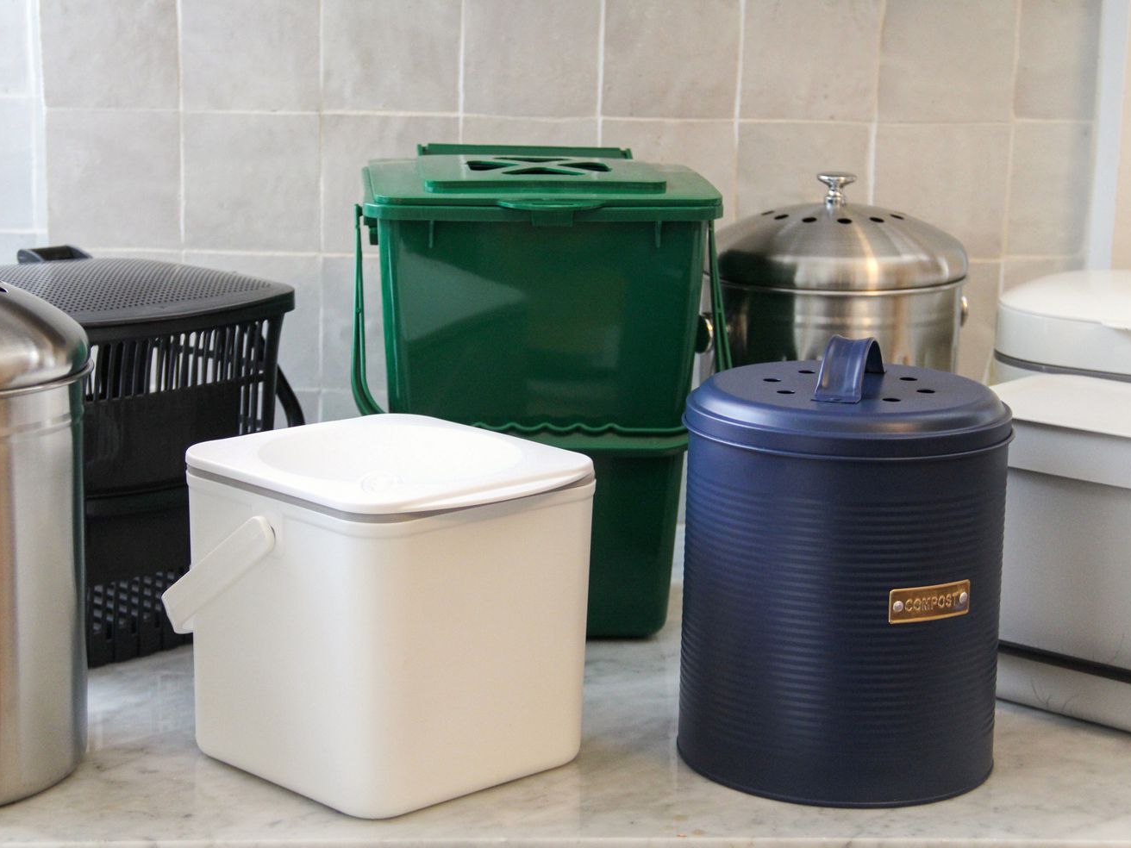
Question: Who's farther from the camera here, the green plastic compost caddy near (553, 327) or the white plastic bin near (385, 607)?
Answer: green plastic compost caddy

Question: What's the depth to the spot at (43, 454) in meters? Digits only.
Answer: 1.13

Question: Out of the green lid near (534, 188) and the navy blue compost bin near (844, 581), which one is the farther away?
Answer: green lid

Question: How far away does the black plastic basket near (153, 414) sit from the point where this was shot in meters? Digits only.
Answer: 1.29

